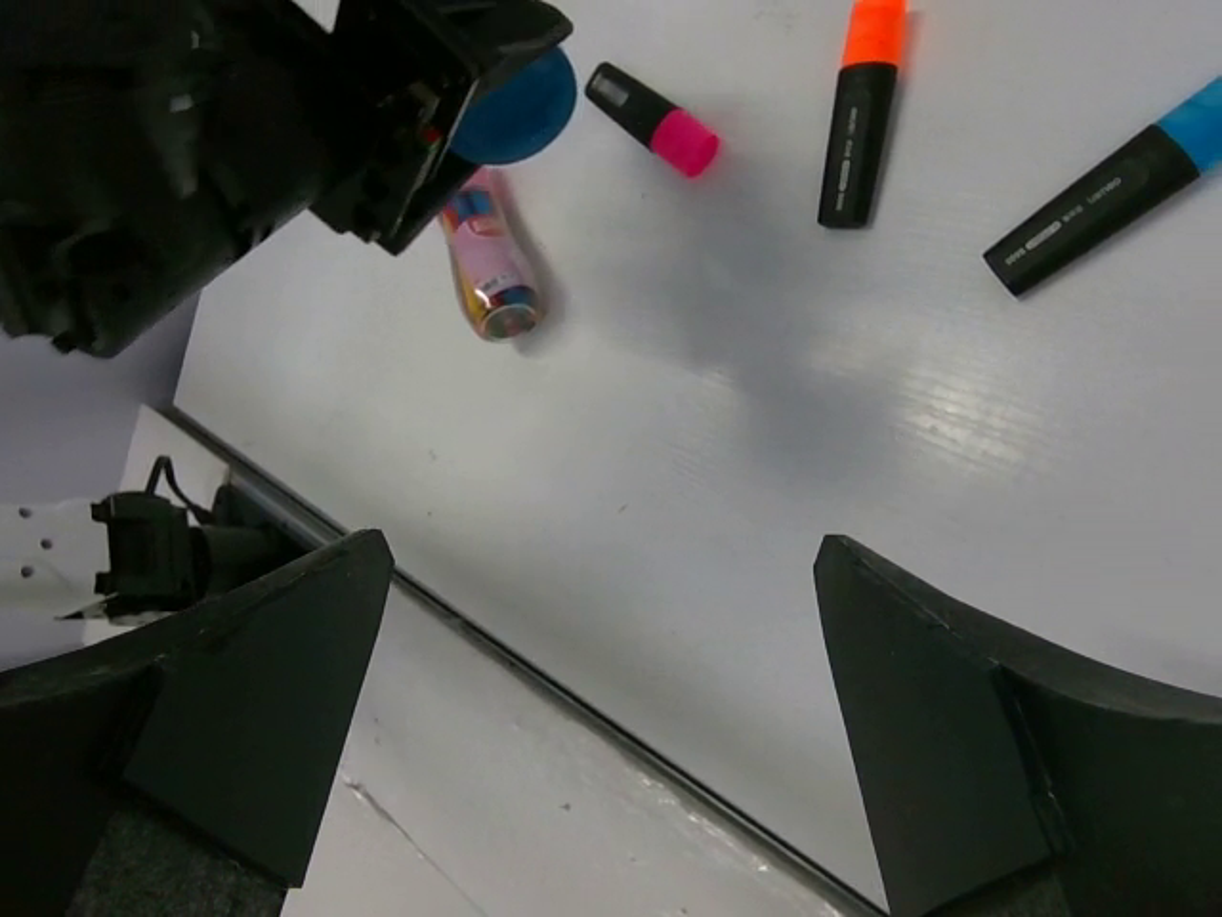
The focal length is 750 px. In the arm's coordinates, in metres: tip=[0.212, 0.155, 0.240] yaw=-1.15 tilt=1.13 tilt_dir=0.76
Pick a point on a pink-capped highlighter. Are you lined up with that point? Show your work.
Pink-capped highlighter: pixel (680, 142)
Going straight down, the gripper lands at: (913, 559)
Offset right in the picture ≈ -0.103 m
Offset up in the picture ≈ 0.221 m
Picture right, in the arm's axes = (cos(yaw), sin(yaw)) = (cos(-1.15), sin(-1.15)) = (0.408, -0.913)
Picture up, in the arm's axes = (-sin(yaw), cos(yaw)) = (0.913, 0.408)
Move = offset right × picture right + offset up × picture up = -0.103 × (0.408, -0.913) + 0.221 × (0.913, 0.408) = (0.160, 0.184) m
Goal = tip + move = (0.212, 0.155) + (0.160, 0.184) = (0.372, 0.339) m
Length of the move = √(0.160² + 0.184²) = 0.244 m
Lined up (within 0.02 m)? 0.244 ≥ 0.02, so no
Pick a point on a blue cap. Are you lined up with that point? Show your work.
Blue cap: pixel (1194, 125)
Going straight down, the gripper lands at: (913, 559)
Offset right in the picture ≈ 0.112 m
Offset up in the picture ≈ 0.156 m
Picture right, in the arm's axes = (cos(yaw), sin(yaw)) = (cos(-1.15), sin(-1.15)) = (0.408, -0.913)
Picture up, in the arm's axes = (-sin(yaw), cos(yaw)) = (0.913, 0.408)
Move = offset right × picture right + offset up × picture up = 0.112 × (0.408, -0.913) + 0.156 × (0.913, 0.408) = (0.188, -0.039) m
Goal = tip + move = (0.212, 0.155) + (0.188, -0.039) = (0.400, 0.116) m
Length of the move = √(0.188² + (-0.039)²) = 0.192 m
Lined up (within 0.02 m)? 0.192 ≥ 0.02, so no
